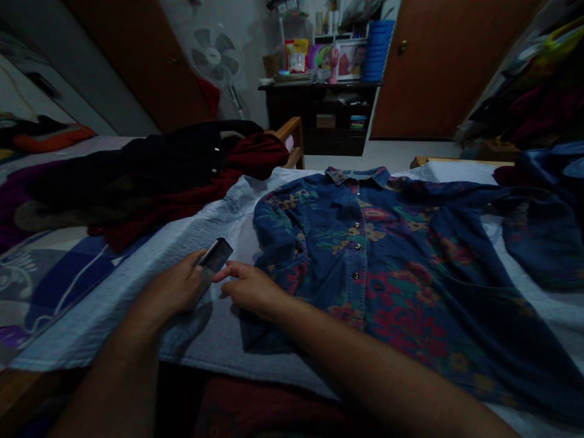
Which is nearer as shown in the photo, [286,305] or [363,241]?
[286,305]

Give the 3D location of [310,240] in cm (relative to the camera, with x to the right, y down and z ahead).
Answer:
(4.4, 6.5, 44.2)

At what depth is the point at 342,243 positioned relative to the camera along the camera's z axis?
0.421m

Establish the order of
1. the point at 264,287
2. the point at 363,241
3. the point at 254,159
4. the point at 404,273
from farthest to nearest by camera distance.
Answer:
the point at 254,159 > the point at 363,241 > the point at 404,273 > the point at 264,287

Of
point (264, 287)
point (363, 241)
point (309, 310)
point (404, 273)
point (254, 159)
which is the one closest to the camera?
point (309, 310)

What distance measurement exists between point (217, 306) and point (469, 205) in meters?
0.575

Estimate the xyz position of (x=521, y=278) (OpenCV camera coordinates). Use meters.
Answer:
(0.367, 0.127, 0.277)

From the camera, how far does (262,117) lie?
2.375m

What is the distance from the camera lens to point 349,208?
46.5cm

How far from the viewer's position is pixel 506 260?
0.300 meters

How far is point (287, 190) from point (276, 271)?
1.164ft

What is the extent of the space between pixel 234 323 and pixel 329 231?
29.7cm

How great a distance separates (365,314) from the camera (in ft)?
1.008

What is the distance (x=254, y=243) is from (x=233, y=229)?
72mm

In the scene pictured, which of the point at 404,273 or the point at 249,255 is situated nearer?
the point at 404,273

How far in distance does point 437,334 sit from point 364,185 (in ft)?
1.632

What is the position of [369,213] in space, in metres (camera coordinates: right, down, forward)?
(0.203, -0.020, 0.476)

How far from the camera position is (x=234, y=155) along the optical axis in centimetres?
48.3

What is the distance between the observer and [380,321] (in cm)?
29.9

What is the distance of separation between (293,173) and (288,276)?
508 mm

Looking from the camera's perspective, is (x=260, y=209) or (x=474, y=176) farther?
(x=474, y=176)

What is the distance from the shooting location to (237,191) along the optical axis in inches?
18.84

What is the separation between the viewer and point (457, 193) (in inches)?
15.58
